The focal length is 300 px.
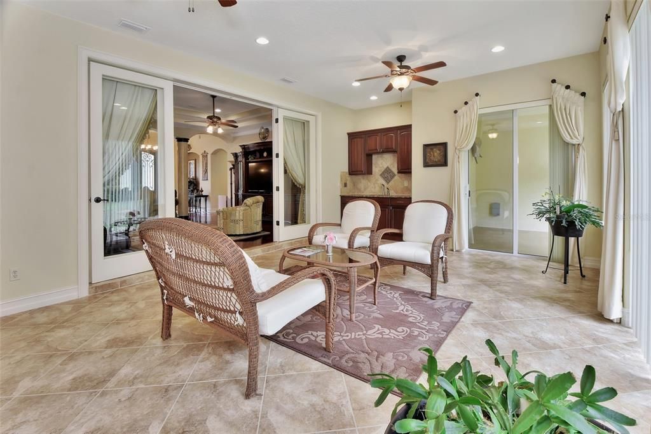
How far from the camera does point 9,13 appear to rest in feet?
9.38

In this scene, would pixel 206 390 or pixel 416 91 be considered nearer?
pixel 206 390

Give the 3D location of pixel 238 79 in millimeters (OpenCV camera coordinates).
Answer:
(-1410, -2227, 4938)

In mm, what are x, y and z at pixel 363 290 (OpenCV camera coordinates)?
(427, 828, 3428)

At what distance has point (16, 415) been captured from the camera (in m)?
1.58

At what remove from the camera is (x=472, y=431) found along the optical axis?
0.60 m

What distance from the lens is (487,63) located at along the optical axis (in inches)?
184

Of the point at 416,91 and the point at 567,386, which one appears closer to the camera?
the point at 567,386

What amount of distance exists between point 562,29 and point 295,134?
4332 mm

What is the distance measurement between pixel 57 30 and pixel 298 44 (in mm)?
2581

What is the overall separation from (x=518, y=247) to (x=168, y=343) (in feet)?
17.3

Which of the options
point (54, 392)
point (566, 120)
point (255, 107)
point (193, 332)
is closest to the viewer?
point (54, 392)

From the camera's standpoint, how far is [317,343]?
2275mm

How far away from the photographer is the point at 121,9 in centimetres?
314

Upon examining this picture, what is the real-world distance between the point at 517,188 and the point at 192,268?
521 centimetres

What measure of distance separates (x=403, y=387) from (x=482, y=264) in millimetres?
4442

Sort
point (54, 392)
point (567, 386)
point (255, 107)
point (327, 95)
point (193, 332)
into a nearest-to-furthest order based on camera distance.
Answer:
point (567, 386) < point (54, 392) < point (193, 332) < point (327, 95) < point (255, 107)

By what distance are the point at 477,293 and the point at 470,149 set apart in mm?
3086

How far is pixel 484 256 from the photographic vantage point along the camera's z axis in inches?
200

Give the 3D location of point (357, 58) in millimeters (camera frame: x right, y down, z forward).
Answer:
(471, -2325, 4453)

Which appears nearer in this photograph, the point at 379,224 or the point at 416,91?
the point at 416,91

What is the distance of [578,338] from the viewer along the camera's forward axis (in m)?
2.31

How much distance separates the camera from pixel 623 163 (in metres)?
2.42
